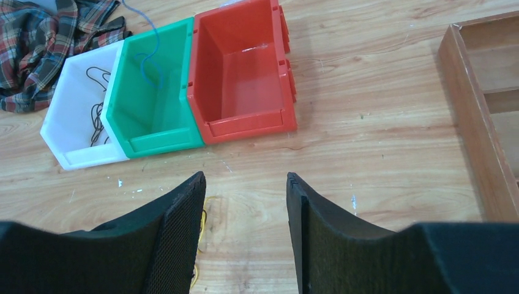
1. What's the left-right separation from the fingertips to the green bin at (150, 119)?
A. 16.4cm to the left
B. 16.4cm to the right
A. 16.4cm to the left
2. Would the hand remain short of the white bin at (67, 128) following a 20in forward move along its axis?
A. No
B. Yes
A. No
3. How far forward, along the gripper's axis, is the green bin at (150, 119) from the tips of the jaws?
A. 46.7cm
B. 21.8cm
B. 21.8cm
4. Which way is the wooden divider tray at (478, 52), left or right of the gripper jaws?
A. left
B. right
B. right
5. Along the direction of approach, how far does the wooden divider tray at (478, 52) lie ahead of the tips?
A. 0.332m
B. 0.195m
B. 0.195m
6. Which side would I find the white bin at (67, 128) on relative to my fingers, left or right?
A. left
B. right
A. left
